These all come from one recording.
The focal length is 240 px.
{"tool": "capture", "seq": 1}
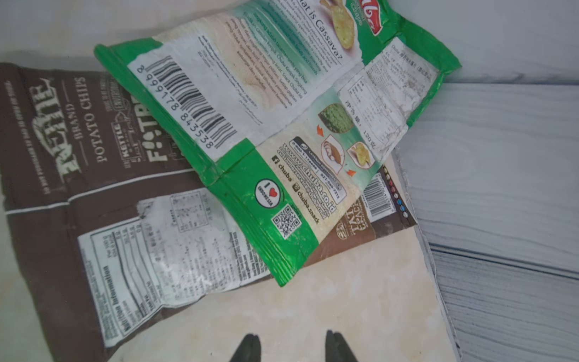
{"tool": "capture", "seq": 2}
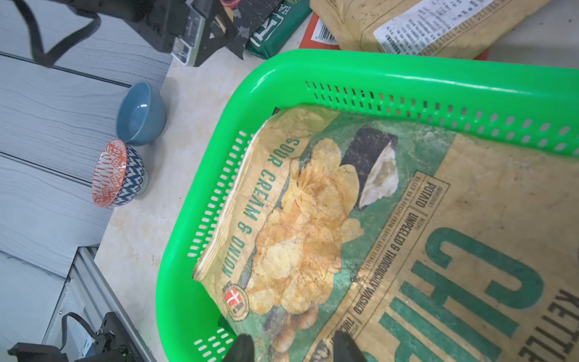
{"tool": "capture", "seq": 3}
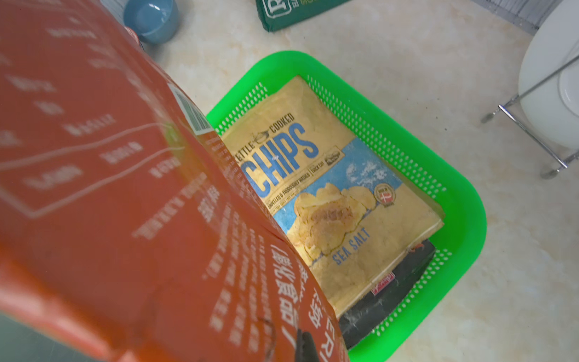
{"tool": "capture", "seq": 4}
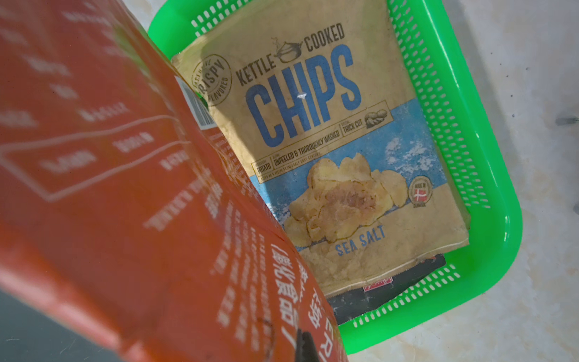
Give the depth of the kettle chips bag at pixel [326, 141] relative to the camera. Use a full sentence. The z-distance from the camera to the kettle chips bag at pixel [326, 141] is 23.9cm.
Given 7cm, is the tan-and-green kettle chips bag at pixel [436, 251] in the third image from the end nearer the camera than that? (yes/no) no
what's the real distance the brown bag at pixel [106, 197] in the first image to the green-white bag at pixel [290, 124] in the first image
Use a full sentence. Between the brown bag at pixel [106, 197] in the first image and the green-white bag at pixel [290, 124] in the first image, the distance is 13.6cm.
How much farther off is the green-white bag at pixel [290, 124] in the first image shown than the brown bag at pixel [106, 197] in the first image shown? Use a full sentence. Measured from the camera, the green-white bag at pixel [290, 124] in the first image shown sits behind the brown bag at pixel [106, 197] in the first image shown by 5.7cm.
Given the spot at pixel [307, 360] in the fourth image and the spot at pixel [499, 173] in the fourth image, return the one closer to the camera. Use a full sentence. Between the spot at pixel [499, 173] in the fourth image and the spot at pixel [307, 360] in the fourth image, the nearer to the camera turns out to be the spot at pixel [307, 360] in the fourth image.
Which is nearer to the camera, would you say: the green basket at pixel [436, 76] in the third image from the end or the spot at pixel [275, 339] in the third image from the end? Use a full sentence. Between the green basket at pixel [436, 76] in the third image from the end and the spot at pixel [275, 339] in the third image from the end, the one more in the foreground is the green basket at pixel [436, 76] in the third image from the end.
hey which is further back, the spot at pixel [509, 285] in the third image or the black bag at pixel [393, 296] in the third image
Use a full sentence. Of the two, the spot at pixel [509, 285] in the third image and the black bag at pixel [393, 296] in the third image, the farther is the spot at pixel [509, 285] in the third image.
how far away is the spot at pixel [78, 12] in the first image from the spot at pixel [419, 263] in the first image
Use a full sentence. The direct distance between the spot at pixel [419, 263] in the first image and the spot at pixel [78, 12] in the first image works out to 37.1cm.
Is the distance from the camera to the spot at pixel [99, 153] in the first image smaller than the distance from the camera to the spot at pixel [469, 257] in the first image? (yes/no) yes
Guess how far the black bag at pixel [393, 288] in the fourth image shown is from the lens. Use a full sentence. From the lens, the black bag at pixel [393, 288] in the fourth image shown is about 26.0cm away.
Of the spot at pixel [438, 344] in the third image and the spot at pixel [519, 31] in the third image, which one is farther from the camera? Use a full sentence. Depth comparison of the spot at pixel [519, 31] in the third image and the spot at pixel [438, 344] in the third image: the farther is the spot at pixel [519, 31] in the third image.
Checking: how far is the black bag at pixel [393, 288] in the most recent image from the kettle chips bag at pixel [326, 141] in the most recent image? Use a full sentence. From the black bag at pixel [393, 288] in the most recent image to the kettle chips bag at pixel [326, 141] in the most recent image it is 17.3cm.
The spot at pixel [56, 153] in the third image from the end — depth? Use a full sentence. The spot at pixel [56, 153] in the third image from the end lies at roughly 46.2cm from the camera.
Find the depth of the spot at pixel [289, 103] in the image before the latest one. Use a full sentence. The distance from the camera to the spot at pixel [289, 103] in the image before the latest one is 35.5cm.
